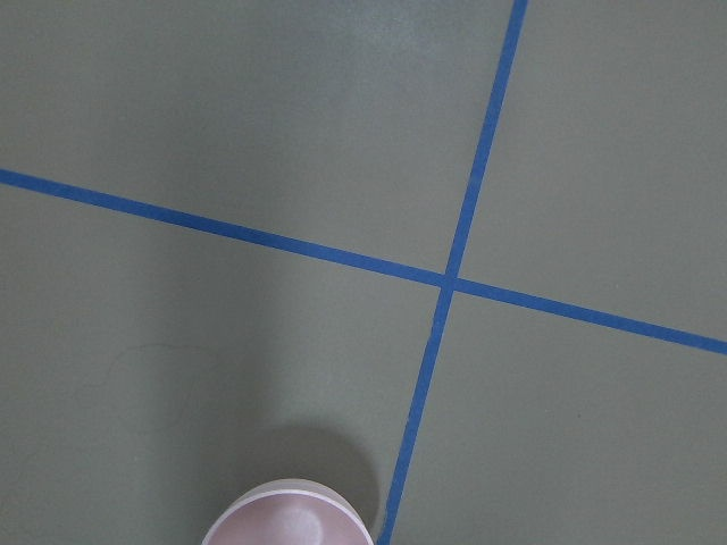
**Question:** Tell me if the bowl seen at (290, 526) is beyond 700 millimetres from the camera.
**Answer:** No.

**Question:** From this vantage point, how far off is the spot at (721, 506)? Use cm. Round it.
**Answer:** About 42 centimetres.

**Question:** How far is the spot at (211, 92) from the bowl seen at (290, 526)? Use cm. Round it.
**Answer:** About 33 centimetres.

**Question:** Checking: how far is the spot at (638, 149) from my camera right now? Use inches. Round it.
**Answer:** About 16 inches.

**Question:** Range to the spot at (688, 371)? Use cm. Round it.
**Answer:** About 41 centimetres.

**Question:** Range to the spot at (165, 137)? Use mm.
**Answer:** About 378 millimetres.

